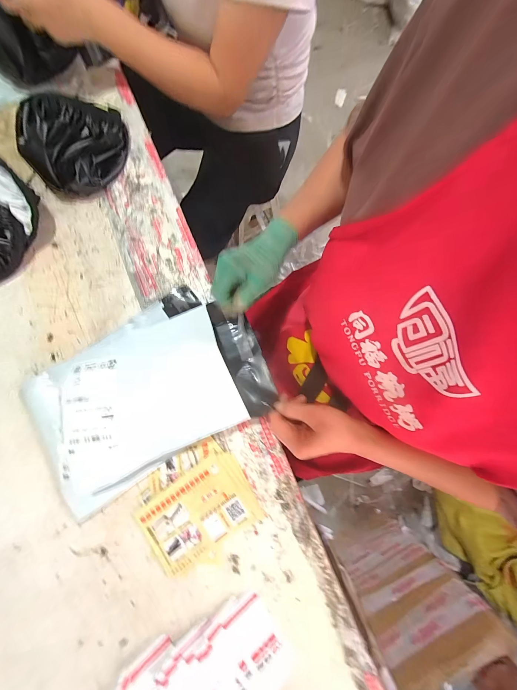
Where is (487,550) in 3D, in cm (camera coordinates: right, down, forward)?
(74.1, 66.4, 79.5)

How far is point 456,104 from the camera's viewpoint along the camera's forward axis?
16.5 cm

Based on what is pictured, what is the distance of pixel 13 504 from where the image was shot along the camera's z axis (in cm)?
35.5

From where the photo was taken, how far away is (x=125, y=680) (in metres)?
0.32

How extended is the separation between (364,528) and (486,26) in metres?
1.31

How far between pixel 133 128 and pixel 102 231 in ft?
0.74

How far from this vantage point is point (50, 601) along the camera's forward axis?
335mm

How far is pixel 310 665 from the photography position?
32.5 cm

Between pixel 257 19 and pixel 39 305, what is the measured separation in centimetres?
64.0

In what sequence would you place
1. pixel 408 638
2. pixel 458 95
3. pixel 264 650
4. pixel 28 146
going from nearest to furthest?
pixel 458 95 → pixel 264 650 → pixel 28 146 → pixel 408 638

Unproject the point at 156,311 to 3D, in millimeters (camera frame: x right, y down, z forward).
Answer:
(-163, -54, 394)

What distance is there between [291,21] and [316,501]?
4.857 ft

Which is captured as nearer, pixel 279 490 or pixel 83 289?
pixel 279 490

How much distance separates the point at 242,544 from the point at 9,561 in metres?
0.32

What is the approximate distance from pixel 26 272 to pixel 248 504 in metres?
0.52

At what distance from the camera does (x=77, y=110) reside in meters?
0.38

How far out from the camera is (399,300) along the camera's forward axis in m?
0.21

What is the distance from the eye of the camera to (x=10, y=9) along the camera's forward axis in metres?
0.37

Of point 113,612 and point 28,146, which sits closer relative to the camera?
point 113,612

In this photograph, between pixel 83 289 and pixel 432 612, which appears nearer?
pixel 83 289

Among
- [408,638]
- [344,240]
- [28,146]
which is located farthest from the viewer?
[408,638]

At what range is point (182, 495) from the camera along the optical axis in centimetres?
35.8

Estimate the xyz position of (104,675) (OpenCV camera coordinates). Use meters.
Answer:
(-0.200, 0.430, 0.321)
